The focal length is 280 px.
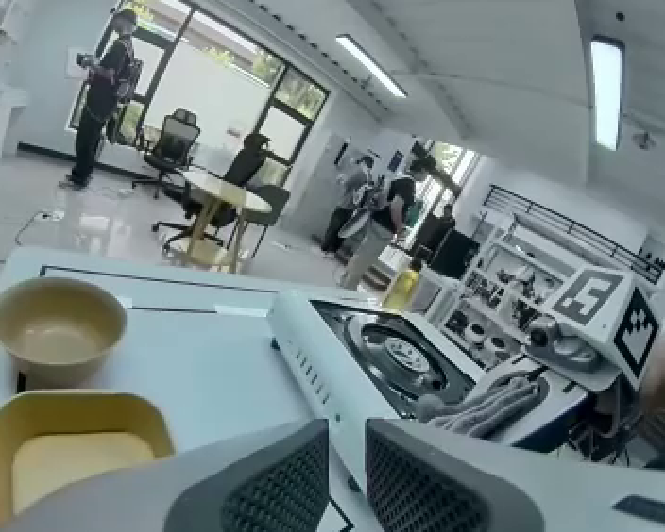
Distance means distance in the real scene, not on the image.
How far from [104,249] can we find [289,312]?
2.175 metres

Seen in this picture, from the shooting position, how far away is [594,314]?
166mm

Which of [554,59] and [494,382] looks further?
[554,59]

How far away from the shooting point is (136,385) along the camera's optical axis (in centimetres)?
23.0

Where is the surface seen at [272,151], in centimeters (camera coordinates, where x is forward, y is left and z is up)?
(518.0, 112.5, 215.5)

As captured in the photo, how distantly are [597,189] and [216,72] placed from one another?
5.886m

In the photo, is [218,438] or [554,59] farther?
[554,59]

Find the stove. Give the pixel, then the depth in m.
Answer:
(390, 353), 0.359 m

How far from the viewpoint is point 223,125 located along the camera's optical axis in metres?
4.392

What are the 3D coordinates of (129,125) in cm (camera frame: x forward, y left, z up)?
(351.5, 296.9, 207.9)

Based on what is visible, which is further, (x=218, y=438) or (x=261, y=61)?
(x=261, y=61)

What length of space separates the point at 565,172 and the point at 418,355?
4.586m

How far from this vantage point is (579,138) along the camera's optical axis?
2.607 m

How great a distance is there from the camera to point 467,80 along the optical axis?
2.866m

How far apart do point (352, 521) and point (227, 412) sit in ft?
0.520

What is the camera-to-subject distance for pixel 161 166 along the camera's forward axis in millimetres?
3349

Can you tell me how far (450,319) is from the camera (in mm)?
3775

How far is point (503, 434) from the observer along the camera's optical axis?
16.4cm
